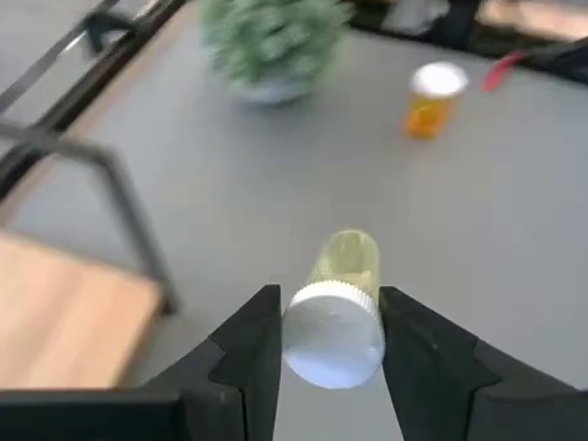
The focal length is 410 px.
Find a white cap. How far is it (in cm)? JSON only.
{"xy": [333, 337], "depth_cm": 9.8}
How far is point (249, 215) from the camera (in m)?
0.382
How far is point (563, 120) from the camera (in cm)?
46.9
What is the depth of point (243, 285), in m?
0.344
